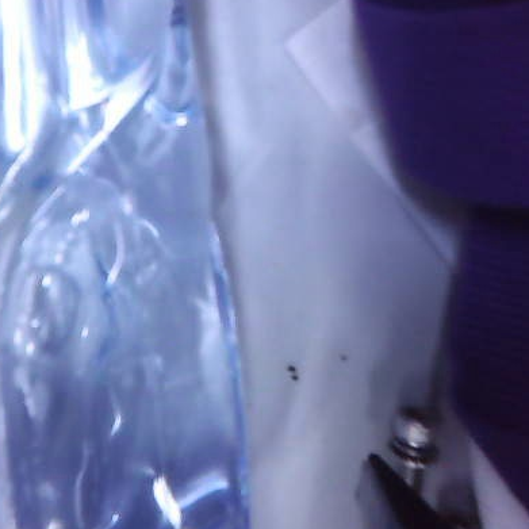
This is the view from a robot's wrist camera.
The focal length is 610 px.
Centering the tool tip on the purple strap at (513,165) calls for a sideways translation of 6 centimeters to the right.
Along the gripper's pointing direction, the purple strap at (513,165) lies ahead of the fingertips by 3 centimeters.
